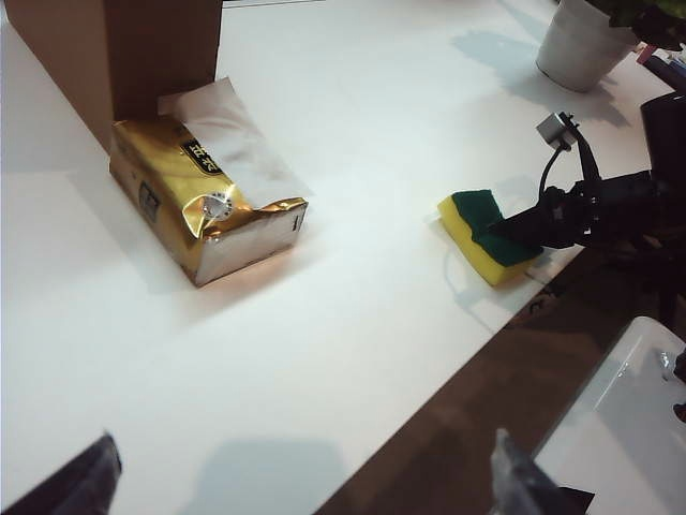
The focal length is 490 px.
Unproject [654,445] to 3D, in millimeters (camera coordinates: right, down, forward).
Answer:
(268, 166, 433)

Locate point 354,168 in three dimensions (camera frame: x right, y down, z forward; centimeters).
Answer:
(0.2, -9.9, 53.6)

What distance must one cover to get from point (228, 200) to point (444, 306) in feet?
0.716

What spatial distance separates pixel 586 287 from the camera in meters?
1.782

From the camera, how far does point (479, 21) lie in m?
0.953

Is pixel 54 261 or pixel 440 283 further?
pixel 440 283

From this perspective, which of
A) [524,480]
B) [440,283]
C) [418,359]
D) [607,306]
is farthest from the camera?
[607,306]

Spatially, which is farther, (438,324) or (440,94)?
(440,94)

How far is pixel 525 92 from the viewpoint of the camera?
81.3cm

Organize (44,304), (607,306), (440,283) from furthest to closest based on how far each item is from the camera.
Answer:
(607,306), (440,283), (44,304)

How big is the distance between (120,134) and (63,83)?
0.408 ft

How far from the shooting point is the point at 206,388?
1.093ft

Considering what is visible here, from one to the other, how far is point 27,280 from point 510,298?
1.356 ft

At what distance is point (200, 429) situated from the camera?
0.316m

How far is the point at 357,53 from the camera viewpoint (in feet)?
2.319

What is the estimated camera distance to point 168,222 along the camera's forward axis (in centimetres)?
36.6

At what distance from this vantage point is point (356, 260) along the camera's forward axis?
17.84 inches

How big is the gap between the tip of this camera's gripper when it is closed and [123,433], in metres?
0.252

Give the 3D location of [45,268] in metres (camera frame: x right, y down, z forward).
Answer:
(-0.219, 0.007, 0.350)

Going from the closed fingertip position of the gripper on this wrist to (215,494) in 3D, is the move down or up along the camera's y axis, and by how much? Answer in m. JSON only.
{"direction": "down", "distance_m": 0.104}

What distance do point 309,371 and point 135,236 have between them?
176 millimetres

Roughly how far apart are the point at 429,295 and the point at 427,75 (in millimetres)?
419

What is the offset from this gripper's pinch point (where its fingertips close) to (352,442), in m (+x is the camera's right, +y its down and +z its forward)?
(0.009, 0.091, 0.248)

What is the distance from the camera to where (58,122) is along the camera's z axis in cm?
43.9

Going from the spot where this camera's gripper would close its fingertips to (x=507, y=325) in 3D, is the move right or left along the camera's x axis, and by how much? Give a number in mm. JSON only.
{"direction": "right", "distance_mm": 159}

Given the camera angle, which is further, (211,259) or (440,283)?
(440,283)

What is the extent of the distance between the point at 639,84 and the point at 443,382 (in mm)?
947
